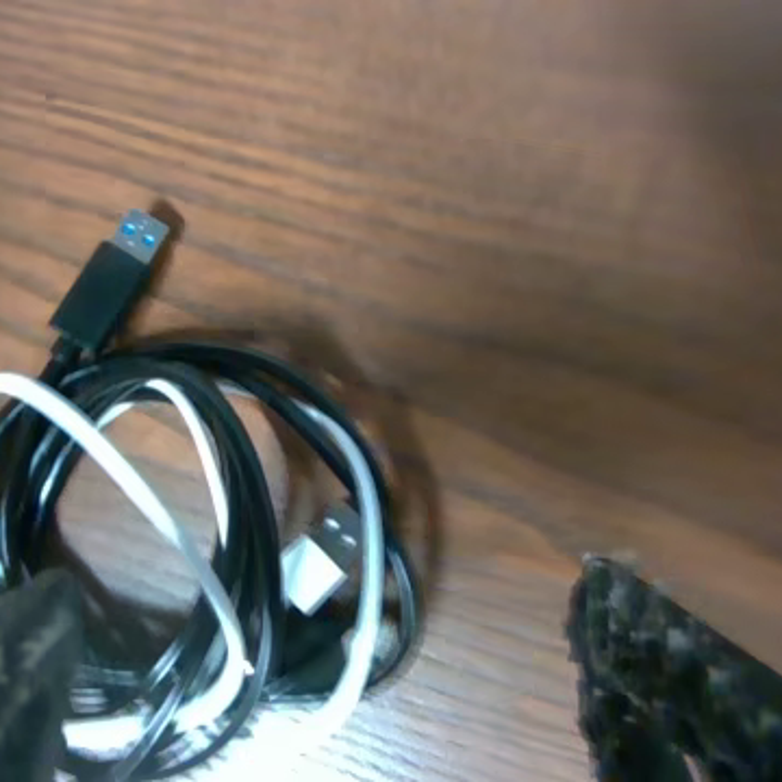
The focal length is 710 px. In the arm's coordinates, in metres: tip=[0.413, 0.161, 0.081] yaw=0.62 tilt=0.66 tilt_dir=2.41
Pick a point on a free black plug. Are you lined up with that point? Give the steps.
Free black plug: at (96, 285)
Spot straight below the gripper: (366, 604)
Error right in the picture: about -0.073 m
Error up in the picture: about 0.080 m
Picture right, in the arm's axes = (cos(yaw), sin(yaw)) = (cos(0.62), sin(0.62)) = (0.814, 0.581)
Picture up, in the arm's axes = (-sin(yaw), cos(yaw)) = (-0.581, 0.814)
Move = error right * picture right + error up * picture up = -0.073 * (0.814, 0.581) + 0.080 * (-0.581, 0.814) = (-0.106, 0.023) m
Goal = tip + move = (0.413, 0.161) + (-0.106, 0.023) = (0.307, 0.184) m
Length of the move = sqrt((-0.106)^2 + 0.023^2) = 0.108 m
Lined up (within 0.02 m)? 0.108 >= 0.02, so no
